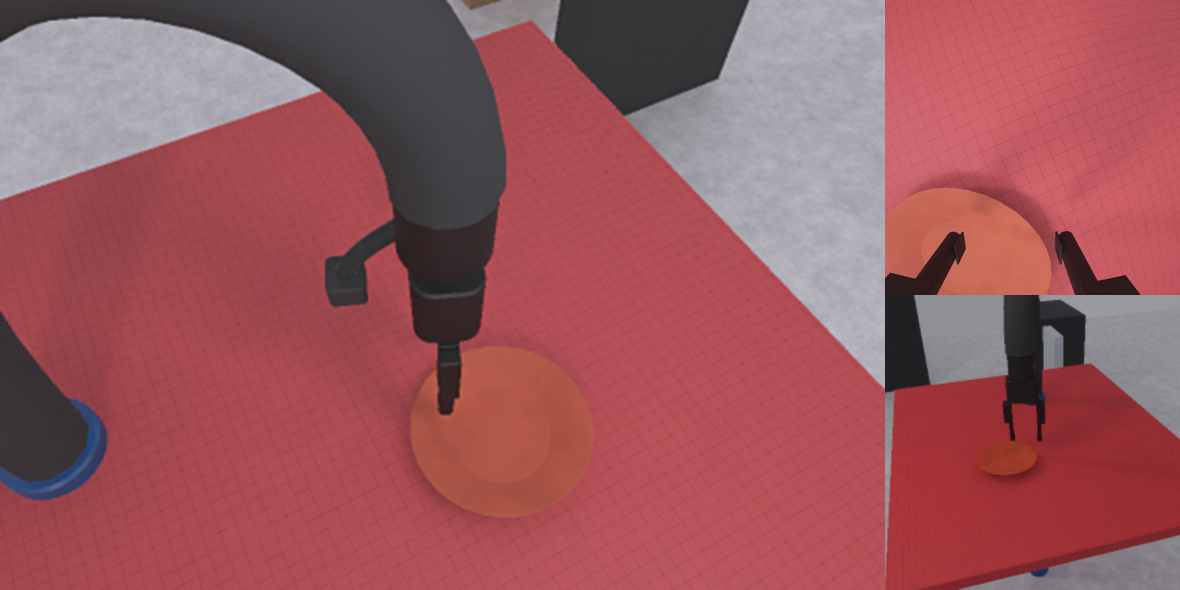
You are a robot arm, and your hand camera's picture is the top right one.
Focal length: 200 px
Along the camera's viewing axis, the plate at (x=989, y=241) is 0.169 metres out.
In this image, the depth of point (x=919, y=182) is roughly 0.166 metres.
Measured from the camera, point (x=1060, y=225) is 0.177 metres away.
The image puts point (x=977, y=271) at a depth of 0.169 metres.
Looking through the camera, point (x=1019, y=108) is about 0.171 metres away.
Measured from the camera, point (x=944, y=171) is 0.168 metres away.
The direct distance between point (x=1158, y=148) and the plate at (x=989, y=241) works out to 0.187 metres.
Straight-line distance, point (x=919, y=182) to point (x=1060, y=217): 0.134 metres.
